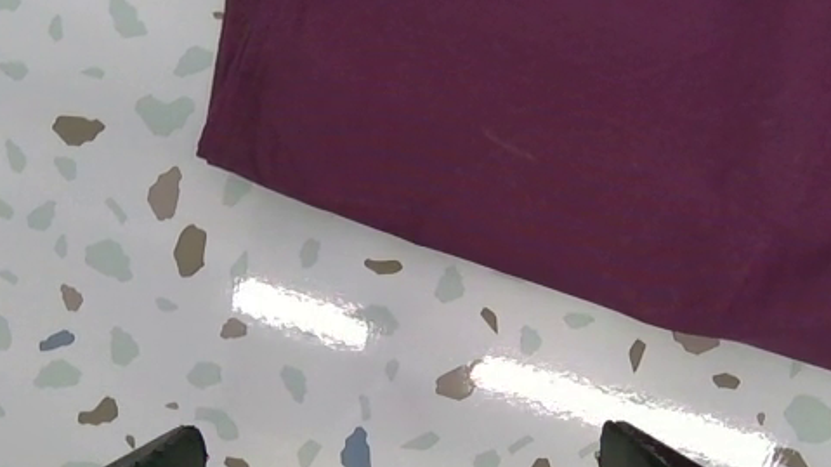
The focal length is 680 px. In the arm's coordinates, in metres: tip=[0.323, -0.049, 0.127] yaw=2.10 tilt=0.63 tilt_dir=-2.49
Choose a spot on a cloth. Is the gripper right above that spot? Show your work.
Cloth: at (696, 117)
Spot straight below the gripper: (440, 320)
Error right in the picture ≈ 0.086 m
Error up in the picture ≈ 0.075 m
Picture right, in the arm's axes = (cos(yaw), sin(yaw)) = (cos(2.10), sin(2.10)) = (-0.505, 0.863)
Picture up, in the arm's axes = (-sin(yaw), cos(yaw)) = (-0.863, -0.505)
Move = error right × picture right + error up × picture up = 0.086 × (-0.505, 0.863) + 0.075 × (-0.863, -0.505) = (-0.108, 0.036) m
Goal = tip + move = (0.323, -0.049) + (-0.108, 0.036) = (0.215, -0.013) m
Distance to move = √((-0.108)² + 0.036²) = 0.114 m
Lined up (within 0.02 m)? 0.114 ≥ 0.02, so no
